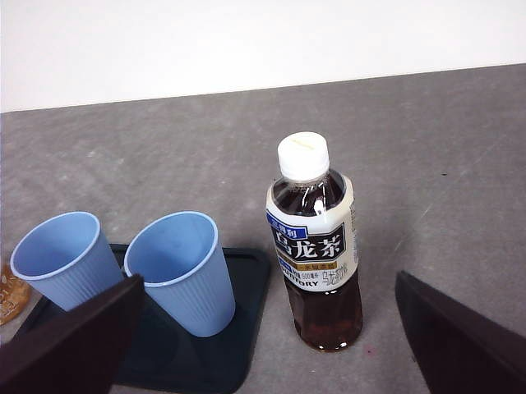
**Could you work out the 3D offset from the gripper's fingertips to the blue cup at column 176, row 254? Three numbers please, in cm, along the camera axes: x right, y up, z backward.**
-9.3, -2.8, -24.2

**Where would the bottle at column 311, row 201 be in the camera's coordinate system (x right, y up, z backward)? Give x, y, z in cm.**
2.5, -0.3, -22.5

